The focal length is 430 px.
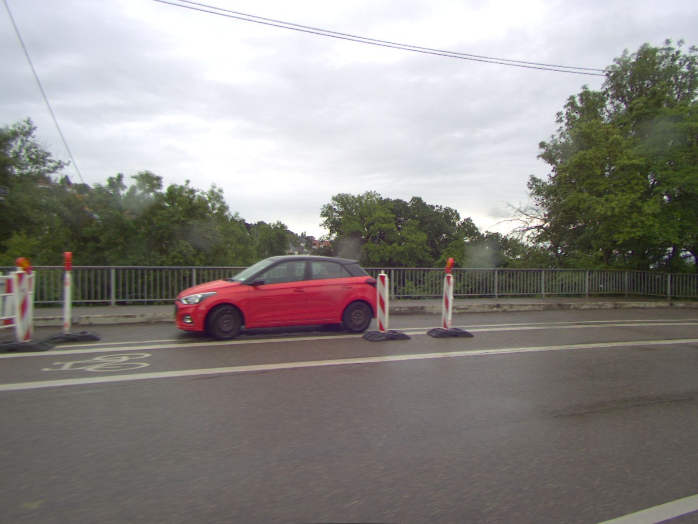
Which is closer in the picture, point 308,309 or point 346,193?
point 308,309

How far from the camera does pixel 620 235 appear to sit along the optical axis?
15.3 meters

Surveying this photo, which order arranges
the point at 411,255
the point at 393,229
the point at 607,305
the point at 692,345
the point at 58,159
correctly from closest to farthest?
1. the point at 692,345
2. the point at 607,305
3. the point at 58,159
4. the point at 411,255
5. the point at 393,229

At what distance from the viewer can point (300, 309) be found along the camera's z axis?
8.08m

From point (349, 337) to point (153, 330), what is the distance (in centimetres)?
374

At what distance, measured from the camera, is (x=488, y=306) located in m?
12.2

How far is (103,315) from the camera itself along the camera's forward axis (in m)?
8.90

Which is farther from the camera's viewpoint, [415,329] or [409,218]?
[409,218]

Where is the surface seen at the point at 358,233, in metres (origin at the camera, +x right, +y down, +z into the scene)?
(1.44, -4.09, 64.44)

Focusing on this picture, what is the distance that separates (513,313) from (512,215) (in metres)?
11.3

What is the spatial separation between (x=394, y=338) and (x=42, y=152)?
30.6m

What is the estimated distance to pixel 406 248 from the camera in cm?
5938

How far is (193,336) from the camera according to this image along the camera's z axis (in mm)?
7632

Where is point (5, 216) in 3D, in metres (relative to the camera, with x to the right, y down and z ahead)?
(-18.24, -2.33, 22.90)

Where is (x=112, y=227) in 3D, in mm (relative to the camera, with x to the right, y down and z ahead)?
(-16099, -2236, 29290)

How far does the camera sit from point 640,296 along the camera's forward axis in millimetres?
15276

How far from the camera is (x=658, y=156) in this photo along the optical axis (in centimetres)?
1539

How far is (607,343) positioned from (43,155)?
111 ft

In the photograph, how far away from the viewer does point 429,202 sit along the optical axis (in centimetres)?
7572

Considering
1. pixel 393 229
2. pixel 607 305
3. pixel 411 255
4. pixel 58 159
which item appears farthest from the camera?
pixel 393 229

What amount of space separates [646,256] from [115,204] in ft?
103

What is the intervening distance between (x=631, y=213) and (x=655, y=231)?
0.96 meters
